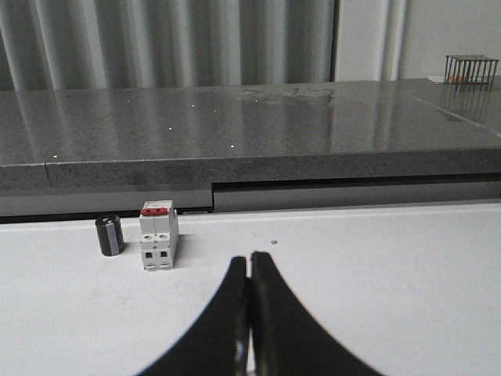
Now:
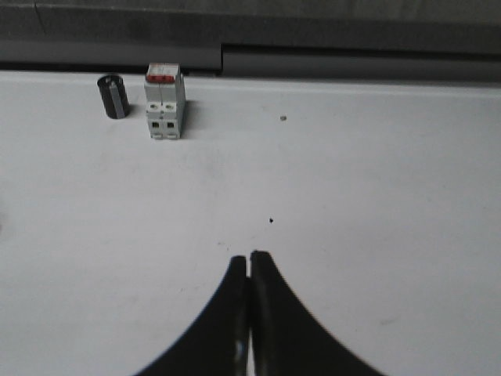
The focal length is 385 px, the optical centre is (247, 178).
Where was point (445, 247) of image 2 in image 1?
[459, 354]
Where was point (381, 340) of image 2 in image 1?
out of view
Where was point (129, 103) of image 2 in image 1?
[124, 240]
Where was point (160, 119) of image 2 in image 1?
[154, 249]
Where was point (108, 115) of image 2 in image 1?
[103, 253]
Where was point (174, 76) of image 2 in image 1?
[167, 208]
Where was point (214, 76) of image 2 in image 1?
[206, 213]
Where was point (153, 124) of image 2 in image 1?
[146, 255]
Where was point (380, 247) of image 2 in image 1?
[390, 360]
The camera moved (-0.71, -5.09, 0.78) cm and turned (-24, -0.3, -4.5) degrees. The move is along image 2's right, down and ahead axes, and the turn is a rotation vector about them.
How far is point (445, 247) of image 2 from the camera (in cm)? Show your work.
Match in image 1: (459, 354)
Lens distortion: small
With the camera's turn undone = (459, 354) rotated by (24, 0.3, 4.5) degrees = (434, 196)
Parallax in y = 196 - 247 = -51 px
Pixels from centre = 196 - 178 = 18 px
Depth = (focal length * move down - pixels from centre * move ahead) / parallax = (385 * (-5.09) - 18 * 0.78) / (-51) = (-1959.65 - 14.04) / (-51) = -1973.69 / (-51) = 38.7 cm
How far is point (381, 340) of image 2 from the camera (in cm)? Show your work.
Match in image 1: out of view, so can't triangulate
Depth ~ 31.5 cm
